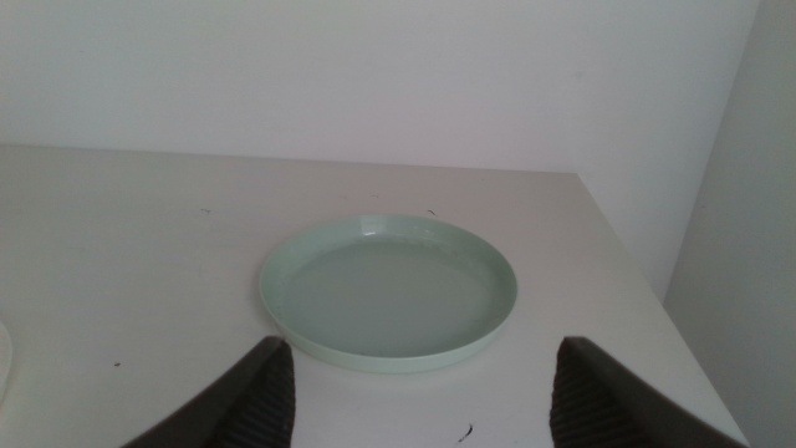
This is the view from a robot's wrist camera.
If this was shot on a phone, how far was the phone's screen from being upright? Around 28°.
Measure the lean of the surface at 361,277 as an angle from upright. Around 89°.
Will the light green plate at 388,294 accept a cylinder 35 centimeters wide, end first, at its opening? No.
